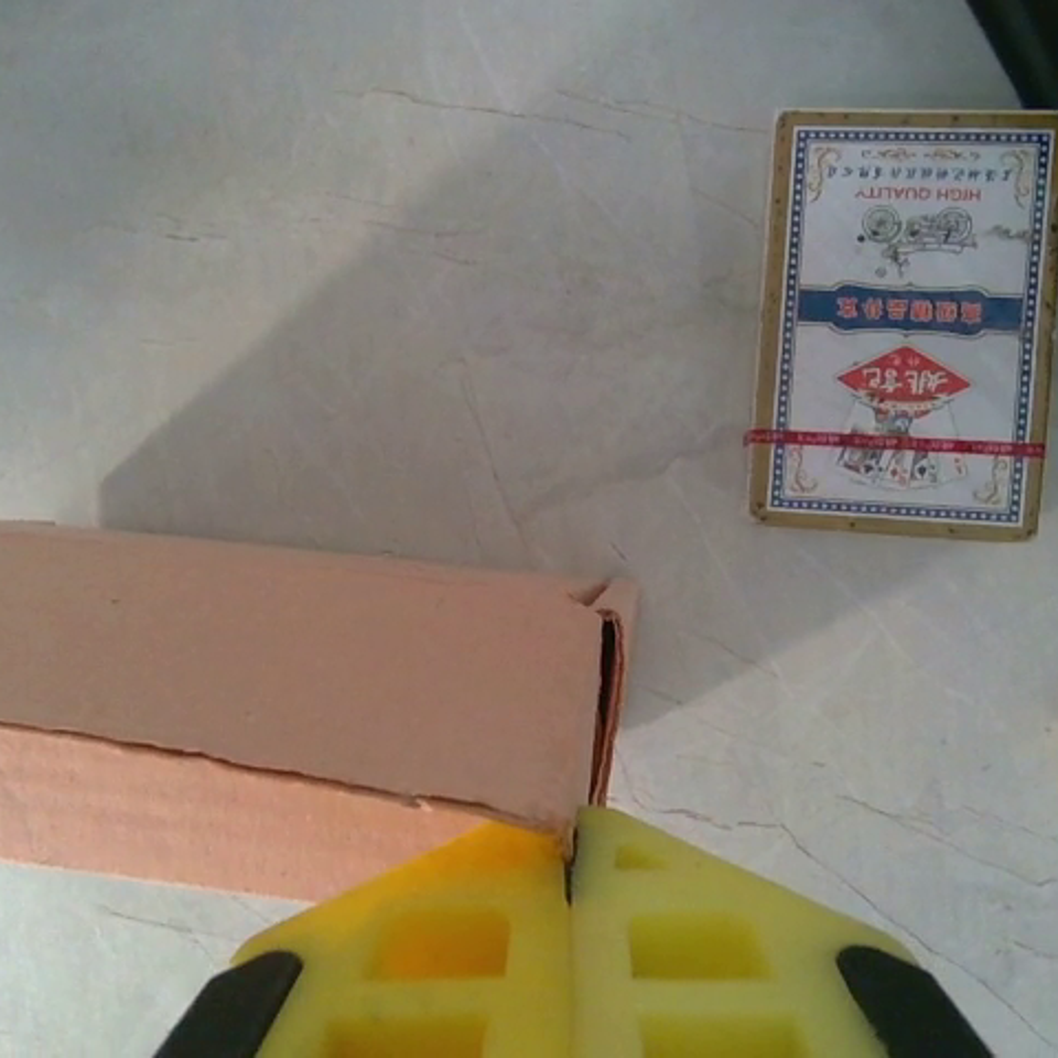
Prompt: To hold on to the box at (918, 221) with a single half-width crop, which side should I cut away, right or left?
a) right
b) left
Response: b

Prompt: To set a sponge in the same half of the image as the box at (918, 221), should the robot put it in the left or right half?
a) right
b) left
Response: a

